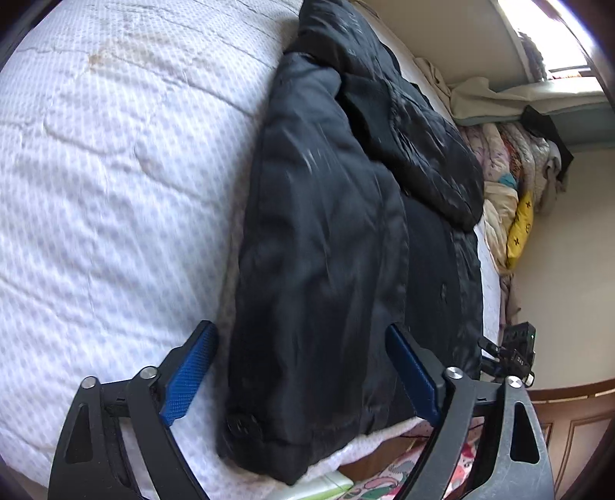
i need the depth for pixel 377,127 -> The camera is 17.9cm from pixel 377,127.
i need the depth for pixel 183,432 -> The camera is 8.2cm from pixel 183,432.
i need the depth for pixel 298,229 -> The camera is 10.5cm from pixel 298,229.
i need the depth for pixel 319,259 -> The camera is 11.3cm from pixel 319,259.
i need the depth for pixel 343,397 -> The camera is 11.4cm from pixel 343,397.
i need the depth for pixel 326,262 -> The camera is 11.6cm from pixel 326,262.
